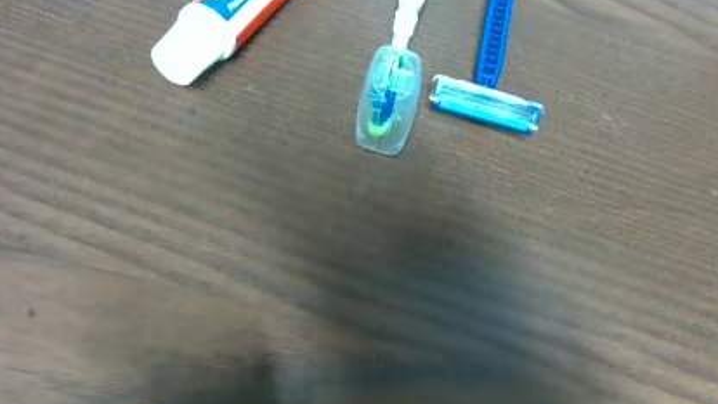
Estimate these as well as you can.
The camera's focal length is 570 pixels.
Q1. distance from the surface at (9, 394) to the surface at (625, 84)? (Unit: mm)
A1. About 255 mm

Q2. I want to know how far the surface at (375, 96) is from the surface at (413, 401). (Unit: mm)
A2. About 107 mm

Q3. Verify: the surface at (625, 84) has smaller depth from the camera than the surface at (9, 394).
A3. No

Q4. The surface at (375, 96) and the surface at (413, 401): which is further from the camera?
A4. The surface at (375, 96)

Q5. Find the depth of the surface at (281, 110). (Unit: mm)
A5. About 218 mm

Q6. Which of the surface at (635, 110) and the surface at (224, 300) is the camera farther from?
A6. The surface at (635, 110)

